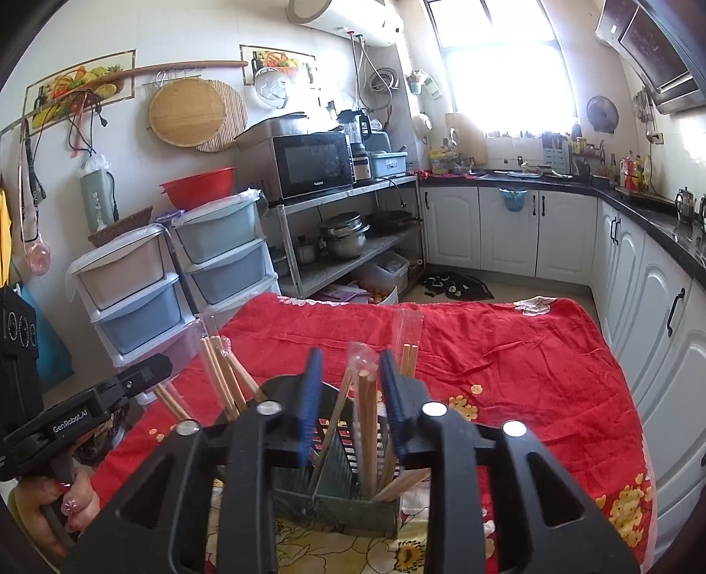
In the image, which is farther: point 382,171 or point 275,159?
point 382,171

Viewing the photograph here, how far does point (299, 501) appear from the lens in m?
0.170

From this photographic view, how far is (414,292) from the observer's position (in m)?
1.821

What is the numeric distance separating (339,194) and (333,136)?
275 millimetres

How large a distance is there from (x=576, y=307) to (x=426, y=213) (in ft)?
5.157

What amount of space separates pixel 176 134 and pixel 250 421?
1.245 metres

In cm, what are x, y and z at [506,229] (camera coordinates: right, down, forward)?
(100.9, -39.4, 151.3)

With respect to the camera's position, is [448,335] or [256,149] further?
[256,149]

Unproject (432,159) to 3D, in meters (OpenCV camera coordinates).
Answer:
(0.685, -1.102, 2.012)

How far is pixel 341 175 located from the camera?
1.151 metres

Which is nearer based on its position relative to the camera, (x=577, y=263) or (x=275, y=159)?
(x=275, y=159)

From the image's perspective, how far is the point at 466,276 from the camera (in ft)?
6.106

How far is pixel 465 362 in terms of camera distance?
37.8 centimetres

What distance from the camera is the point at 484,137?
1729 millimetres

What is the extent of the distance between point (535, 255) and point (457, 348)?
4.932 ft

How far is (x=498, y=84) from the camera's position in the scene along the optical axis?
4.886 ft

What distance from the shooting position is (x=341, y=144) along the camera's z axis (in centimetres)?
110.6
